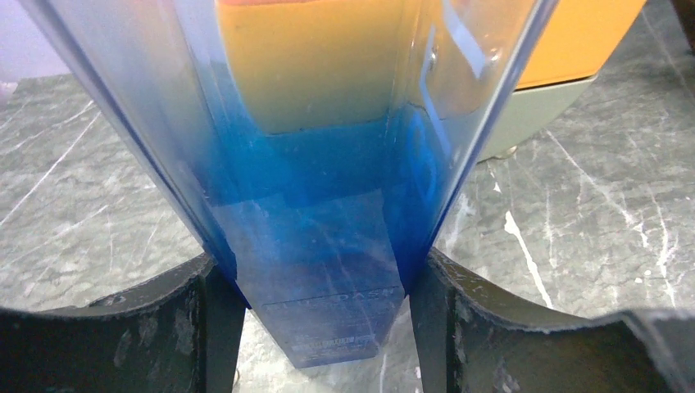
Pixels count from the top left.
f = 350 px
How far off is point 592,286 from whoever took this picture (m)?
Its depth is about 0.250 meters.

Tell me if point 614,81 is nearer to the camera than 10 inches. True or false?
False.

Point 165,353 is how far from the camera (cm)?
7.0 centimeters or so.

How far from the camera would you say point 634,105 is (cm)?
34.7 centimeters from the camera.

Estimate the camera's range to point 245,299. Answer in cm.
Around 11.8 centimeters.

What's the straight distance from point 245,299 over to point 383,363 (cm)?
I get 14.6 centimeters.

